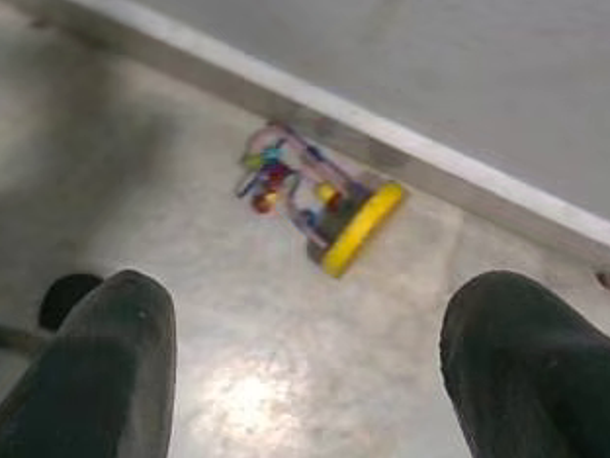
Can you tell if the spot at [509, 398] is closer to the camera than the spot at [90, 263]?
a: No
b: Yes
Answer:
b
Is the camera more than 120 centimeters away from the spot at [378, 126]?
a: No
b: Yes
Answer:
a
Which is nearer in depth, the spot at [569, 251] or the spot at [251, 28]?
a: the spot at [251, 28]
b: the spot at [569, 251]
Answer:
a
What's the camera's distance to the spot at [71, 273]?
a: 255 centimeters
b: 127 centimeters
c: 63 centimeters
Answer:
c
Distance of the spot at [440, 167] relative to the spot at [569, 251]?
a: 162 centimeters
b: 34 centimeters
c: 74 centimeters
d: 15 centimeters
Answer:
d
How far does the spot at [440, 167] lie from the point of view of this shot?
a: 28 centimeters
b: 60 centimeters
Answer:
b
Could you tell me how far apart the spot at [251, 28] and the spot at [71, 273] really are?
a: 25 centimeters
b: 12 centimeters
Answer:
a
